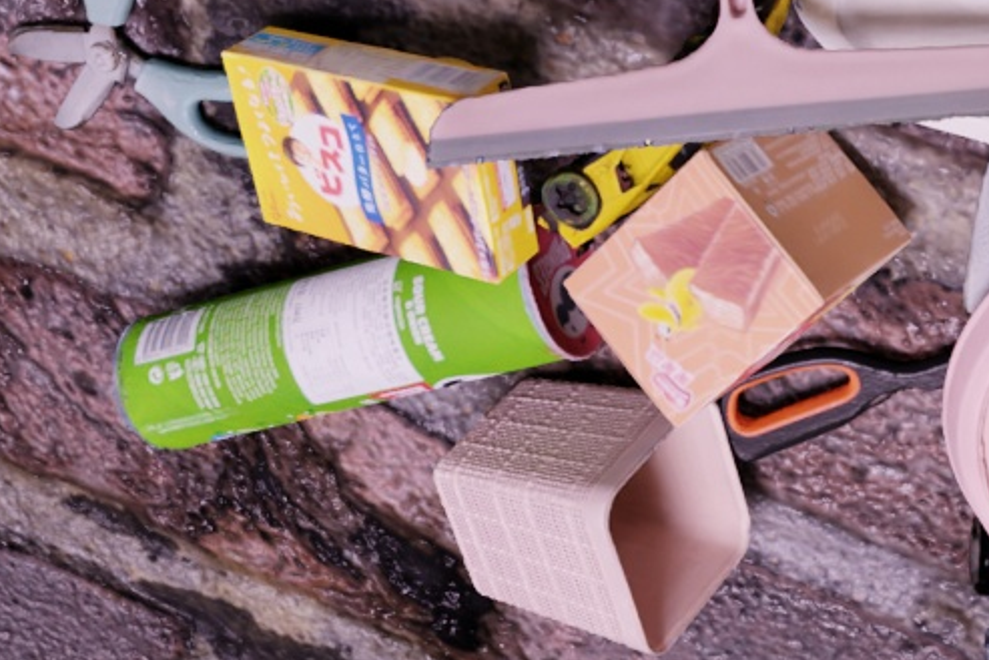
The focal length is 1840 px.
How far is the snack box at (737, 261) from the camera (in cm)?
76.1
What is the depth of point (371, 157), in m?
0.771
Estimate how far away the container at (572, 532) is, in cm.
84.6
